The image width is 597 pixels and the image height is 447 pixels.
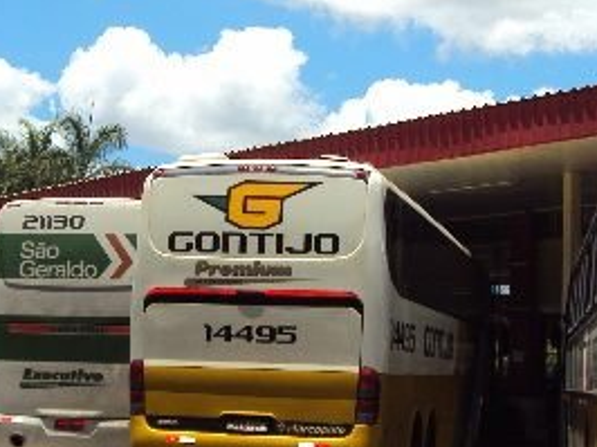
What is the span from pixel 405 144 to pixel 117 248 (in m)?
5.86

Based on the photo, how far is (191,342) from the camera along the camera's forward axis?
40.4 feet

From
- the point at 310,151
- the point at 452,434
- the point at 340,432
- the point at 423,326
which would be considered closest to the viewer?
the point at 340,432

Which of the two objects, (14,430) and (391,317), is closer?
(391,317)

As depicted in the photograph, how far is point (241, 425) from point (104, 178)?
1489cm

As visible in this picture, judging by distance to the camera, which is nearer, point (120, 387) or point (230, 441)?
point (230, 441)

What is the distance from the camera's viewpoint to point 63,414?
1591 centimetres

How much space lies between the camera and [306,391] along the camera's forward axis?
1207 centimetres

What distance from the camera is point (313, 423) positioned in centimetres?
1204

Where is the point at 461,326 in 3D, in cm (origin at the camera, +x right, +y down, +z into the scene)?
(218, 139, 1788)

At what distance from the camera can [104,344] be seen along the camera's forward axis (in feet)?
52.3

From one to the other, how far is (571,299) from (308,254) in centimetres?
660

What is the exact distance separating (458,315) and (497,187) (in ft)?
22.4

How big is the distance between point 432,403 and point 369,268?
350 cm

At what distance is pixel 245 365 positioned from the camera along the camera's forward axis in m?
12.2

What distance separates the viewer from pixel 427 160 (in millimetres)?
20015

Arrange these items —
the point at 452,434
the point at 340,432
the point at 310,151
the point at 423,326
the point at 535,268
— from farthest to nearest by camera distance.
the point at 535,268 > the point at 310,151 > the point at 452,434 > the point at 423,326 > the point at 340,432

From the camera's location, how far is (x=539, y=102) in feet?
59.7

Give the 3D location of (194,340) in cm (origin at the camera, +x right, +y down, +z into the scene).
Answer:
(-97, 109, 1232)

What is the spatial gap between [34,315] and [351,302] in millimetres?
5592

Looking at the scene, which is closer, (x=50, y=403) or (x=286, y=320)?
(x=286, y=320)

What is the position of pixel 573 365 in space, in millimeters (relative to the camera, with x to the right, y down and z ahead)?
(3187, 1642, 15455)

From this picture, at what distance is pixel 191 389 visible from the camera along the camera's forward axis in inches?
483
